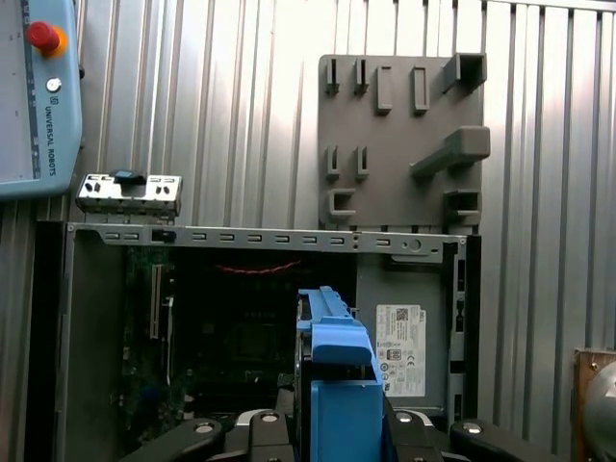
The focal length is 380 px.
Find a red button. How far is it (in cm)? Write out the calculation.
Location: (41, 36)
Endpoints: (34, 45), (52, 28)
Size in the image = sqrt((52 - 34)^2 + (45 - 28)^2) = 25 px
Physical size: about 2.7 cm
Distance = focal length * physical size / size in the image = 380 * 2.7 / 25 = 41.0 cm
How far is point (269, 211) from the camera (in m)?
0.477
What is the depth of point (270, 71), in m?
0.484
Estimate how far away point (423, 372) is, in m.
0.321
